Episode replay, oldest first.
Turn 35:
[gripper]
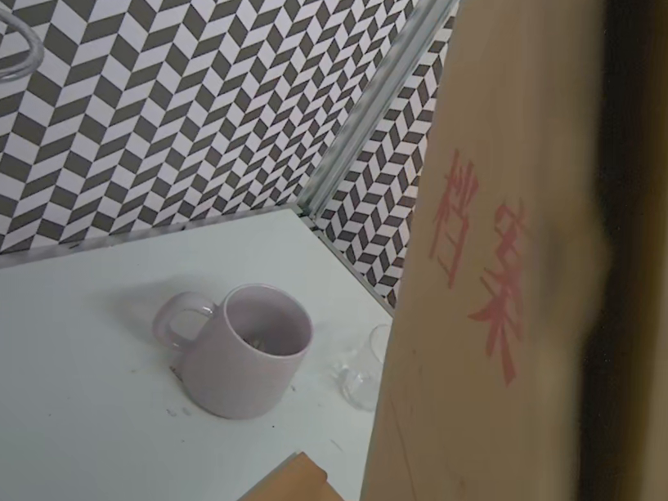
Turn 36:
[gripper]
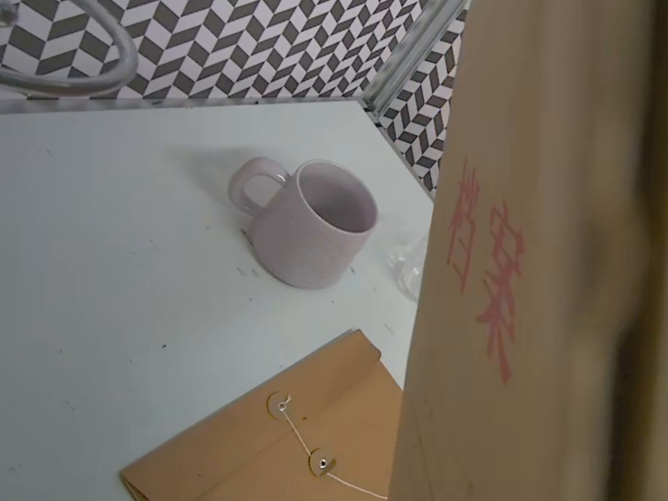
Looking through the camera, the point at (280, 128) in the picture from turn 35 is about 762 mm away.
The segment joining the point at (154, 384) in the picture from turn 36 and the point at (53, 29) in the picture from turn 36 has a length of 289 mm.
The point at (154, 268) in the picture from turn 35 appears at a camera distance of 699 mm.
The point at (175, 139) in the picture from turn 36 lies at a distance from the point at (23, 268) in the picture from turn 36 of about 196 mm.
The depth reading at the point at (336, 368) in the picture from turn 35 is 709 mm.
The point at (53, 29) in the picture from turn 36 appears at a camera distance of 543 mm.
